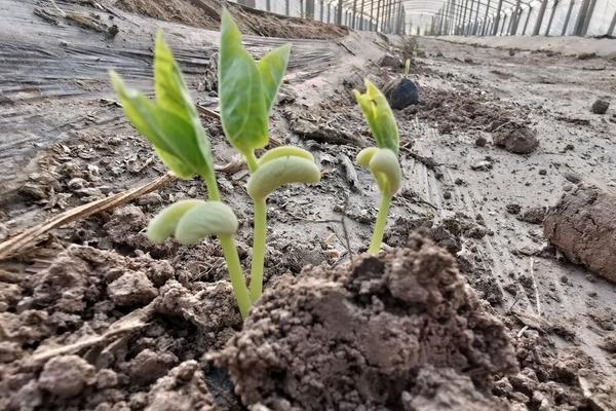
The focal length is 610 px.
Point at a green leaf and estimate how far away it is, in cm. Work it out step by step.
Location: (240, 91)
Endpoints: (226, 10), (251, 152)
Span in pixels = √((251 − 226)² + (152 − 10)²) = 144 px
Real span ≈ 4.6 cm
Distance = focal length × real span / span in pixels = 610 × 4.6 / 144 = 19.5 cm
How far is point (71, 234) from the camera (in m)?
0.26
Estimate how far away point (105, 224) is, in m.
0.27
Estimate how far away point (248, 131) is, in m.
0.20
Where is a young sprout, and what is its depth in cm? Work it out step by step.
Location: (254, 132)
Endpoints: (225, 10), (260, 296)
Span in pixels = √((260 − 225)² + (296 − 10)²) = 288 px
Real span ≈ 9.2 cm
Distance = focal length × real span / span in pixels = 610 × 9.2 / 288 = 19.5 cm
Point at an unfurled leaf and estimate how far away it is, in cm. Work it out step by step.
Location: (168, 117)
Endpoints: (156, 39), (194, 174)
Span in pixels = √((194 − 156)² + (174 − 39)²) = 140 px
Real span ≈ 4.1 cm
Distance = focal length × real span / span in pixels = 610 × 4.1 / 140 = 17.9 cm
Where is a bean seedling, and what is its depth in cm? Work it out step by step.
Location: (197, 156)
Endpoints: (224, 10), (242, 316)
Span in pixels = √((242 − 224)² + (316 − 10)²) = 307 px
Real span ≈ 9.6 cm
Distance = focal length × real span / span in pixels = 610 × 9.6 / 307 = 19.1 cm
